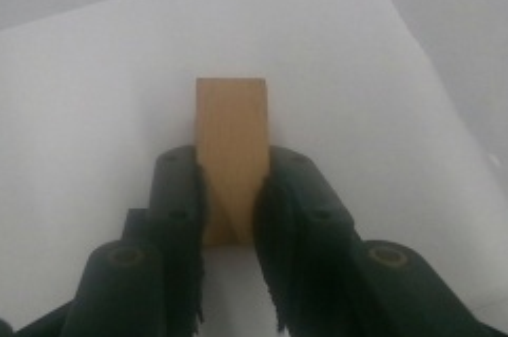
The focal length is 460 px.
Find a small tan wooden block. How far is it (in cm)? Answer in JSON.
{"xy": [232, 97], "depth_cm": 9.3}
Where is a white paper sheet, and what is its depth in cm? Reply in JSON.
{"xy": [28, 119], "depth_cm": 11.9}
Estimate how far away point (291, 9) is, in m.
0.127
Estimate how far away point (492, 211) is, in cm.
11.7
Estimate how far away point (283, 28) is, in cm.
12.6
